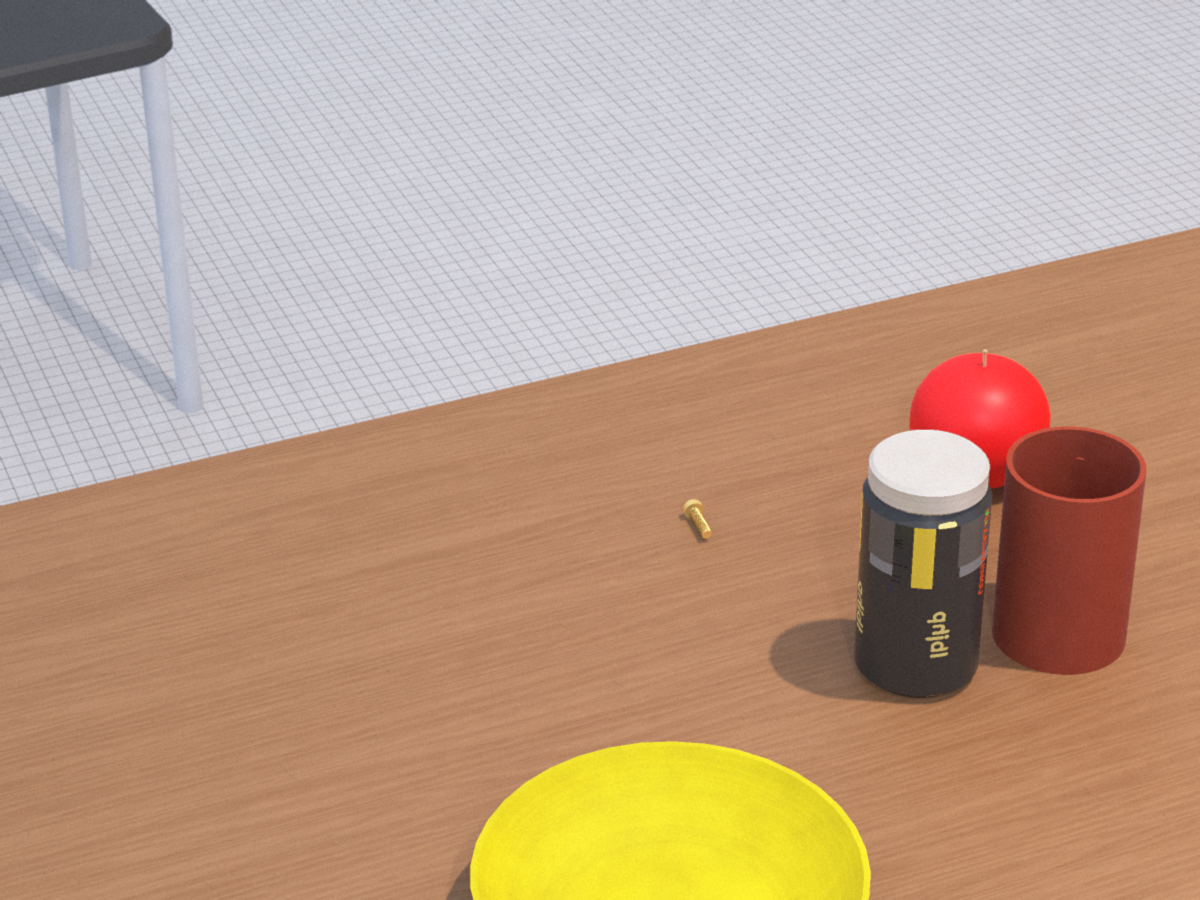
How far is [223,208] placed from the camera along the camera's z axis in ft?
11.159

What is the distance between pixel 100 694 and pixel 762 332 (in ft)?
1.730

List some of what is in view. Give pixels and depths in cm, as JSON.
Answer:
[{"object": "jar", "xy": [922, 563], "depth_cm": 134.9}, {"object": "mug", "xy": [1067, 549], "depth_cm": 137.5}]

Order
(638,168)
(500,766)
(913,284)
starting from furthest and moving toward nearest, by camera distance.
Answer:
(638,168) → (913,284) → (500,766)

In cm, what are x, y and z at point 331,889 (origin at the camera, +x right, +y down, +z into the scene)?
(-13.0, 21.3, 128.5)

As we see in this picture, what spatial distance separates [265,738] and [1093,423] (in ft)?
1.847

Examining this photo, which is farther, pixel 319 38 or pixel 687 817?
pixel 319 38

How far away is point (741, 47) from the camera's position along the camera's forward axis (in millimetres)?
3796

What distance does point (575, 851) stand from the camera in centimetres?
129.2

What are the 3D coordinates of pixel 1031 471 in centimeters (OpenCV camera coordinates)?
(23.2, 1.2, 142.5)

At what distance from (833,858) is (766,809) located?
0.050 metres

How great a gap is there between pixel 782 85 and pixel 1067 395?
2.088 m

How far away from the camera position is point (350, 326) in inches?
123.85

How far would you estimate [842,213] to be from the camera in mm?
3369

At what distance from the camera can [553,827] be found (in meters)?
1.294

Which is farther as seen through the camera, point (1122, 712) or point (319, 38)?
point (319, 38)

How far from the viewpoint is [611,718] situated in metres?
1.392

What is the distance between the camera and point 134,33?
9.004 feet
